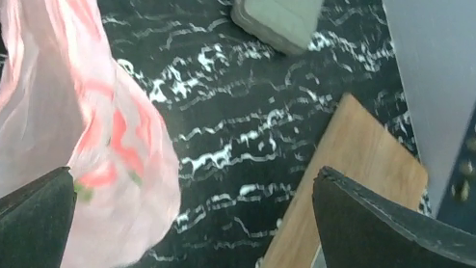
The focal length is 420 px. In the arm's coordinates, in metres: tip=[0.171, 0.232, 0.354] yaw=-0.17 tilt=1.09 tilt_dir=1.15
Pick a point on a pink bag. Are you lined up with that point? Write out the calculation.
Pink bag: at (68, 77)
Spot straight below the gripper: (56, 184)
Offset right in the image ≈ -0.031 m (measured in the arm's xy plane; from this camera angle, the point appears right of the landing spot)
Offset up in the image ≈ 0.054 m
Image right, in the arm's axes = (cos(yaw), sin(yaw)) = (cos(-0.17), sin(-0.17)) = (0.986, -0.169)
Image up, in the arm's axes = (-sin(yaw), cos(yaw)) = (0.169, 0.986)
Move = offset right × image right + offset up × image up = -0.031 × (0.986, -0.169) + 0.054 × (0.169, 0.986) = (-0.021, 0.058) m
Target = tip + move = (0.171, 0.232) + (-0.021, 0.058) = (0.150, 0.290) m
Length of the move = √((-0.021)² + 0.058²) = 0.062 m
Lined up (within 0.02 m)? 0.062 ≥ 0.02, so no
